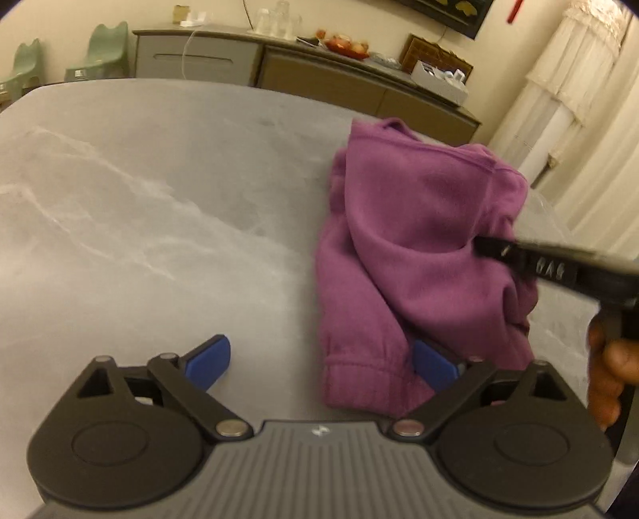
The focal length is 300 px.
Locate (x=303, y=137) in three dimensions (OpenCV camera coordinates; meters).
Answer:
(-0.024, -0.175, 0.356)

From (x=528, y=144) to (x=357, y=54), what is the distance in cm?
110.3

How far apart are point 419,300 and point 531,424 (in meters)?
0.117

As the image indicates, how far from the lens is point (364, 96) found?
120.1 centimetres

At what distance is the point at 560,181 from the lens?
134.6 cm

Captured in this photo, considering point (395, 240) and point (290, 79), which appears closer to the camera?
point (395, 240)

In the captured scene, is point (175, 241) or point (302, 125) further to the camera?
point (302, 125)

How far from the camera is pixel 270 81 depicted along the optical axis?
3.686 ft

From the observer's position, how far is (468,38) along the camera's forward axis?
1179 millimetres

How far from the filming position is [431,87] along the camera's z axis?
1.150 meters

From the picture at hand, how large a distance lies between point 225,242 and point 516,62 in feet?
7.011

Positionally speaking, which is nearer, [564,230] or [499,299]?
[499,299]

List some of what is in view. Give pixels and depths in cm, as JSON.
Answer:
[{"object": "crumpled purple garment", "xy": [423, 247], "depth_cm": 18.3}, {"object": "grey marble table", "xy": [160, 199], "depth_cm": 21.1}]

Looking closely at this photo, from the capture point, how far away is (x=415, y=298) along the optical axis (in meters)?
0.167

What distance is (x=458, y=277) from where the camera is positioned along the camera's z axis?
0.557 feet

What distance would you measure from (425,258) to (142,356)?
0.173 meters

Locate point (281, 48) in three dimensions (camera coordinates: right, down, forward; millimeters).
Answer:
(-177, -980, 1016)

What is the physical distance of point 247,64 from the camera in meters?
1.062
